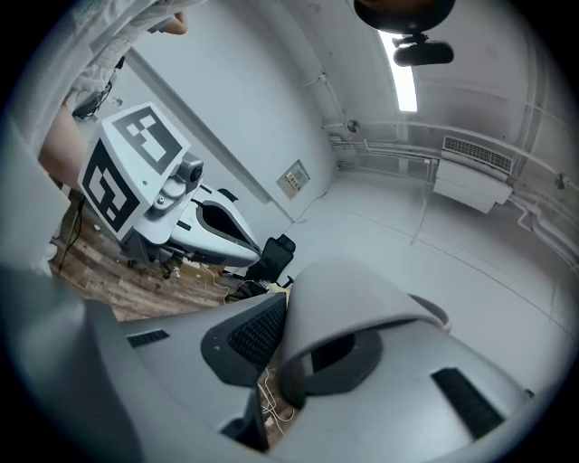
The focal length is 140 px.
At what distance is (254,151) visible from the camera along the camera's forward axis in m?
1.60

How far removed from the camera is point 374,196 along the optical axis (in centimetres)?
196.2

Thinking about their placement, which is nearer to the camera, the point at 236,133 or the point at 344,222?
the point at 236,133

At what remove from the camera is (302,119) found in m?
1.75

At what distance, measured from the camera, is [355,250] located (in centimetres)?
174.3

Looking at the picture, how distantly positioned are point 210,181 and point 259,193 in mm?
684

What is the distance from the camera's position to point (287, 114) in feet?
5.23

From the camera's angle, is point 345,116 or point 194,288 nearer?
point 194,288

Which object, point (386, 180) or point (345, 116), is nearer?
point (345, 116)

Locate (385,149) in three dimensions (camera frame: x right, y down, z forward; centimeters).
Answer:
(137.6, -116.4, 160.2)

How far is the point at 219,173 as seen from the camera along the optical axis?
1.52 meters

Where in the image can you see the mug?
[355, 298]

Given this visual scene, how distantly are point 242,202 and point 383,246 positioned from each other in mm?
1976

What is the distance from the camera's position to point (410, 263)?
1270mm

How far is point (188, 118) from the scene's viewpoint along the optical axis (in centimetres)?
105.8

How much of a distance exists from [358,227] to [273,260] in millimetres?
1323

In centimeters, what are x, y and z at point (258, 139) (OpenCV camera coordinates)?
(-43.1, -115.5, 155.6)

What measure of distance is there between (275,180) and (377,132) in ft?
5.62
